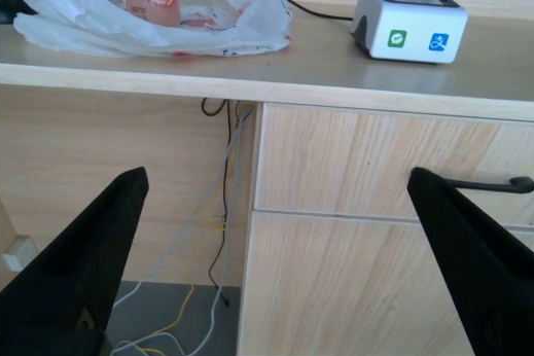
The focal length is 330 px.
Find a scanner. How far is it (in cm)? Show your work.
Location: (411, 29)
Endpoints: (351, 31), (464, 31)
Apparent span = 464 - 351 = 113 px
Real span: about 12.9 cm
Distance = focal length * real span / apparent span = 330 * 12.9 / 113 = 37.7 cm
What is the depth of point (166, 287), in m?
1.25
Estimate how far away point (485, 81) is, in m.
0.34
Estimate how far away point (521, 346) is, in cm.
7.4
